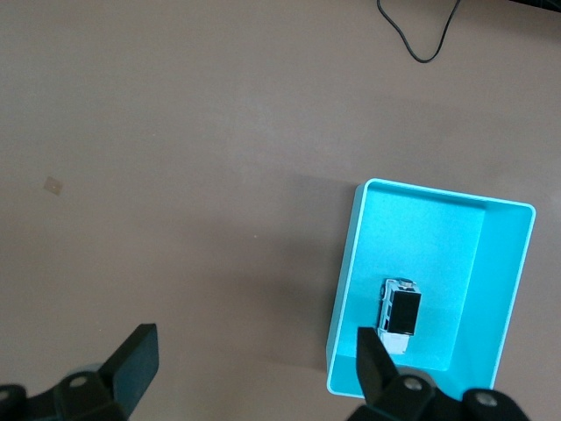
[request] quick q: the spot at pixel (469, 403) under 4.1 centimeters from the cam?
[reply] no
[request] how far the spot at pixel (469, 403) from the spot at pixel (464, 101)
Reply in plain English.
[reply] They're about 56.5 centimeters apart.
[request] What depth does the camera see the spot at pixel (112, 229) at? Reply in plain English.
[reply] About 57.8 centimeters from the camera.
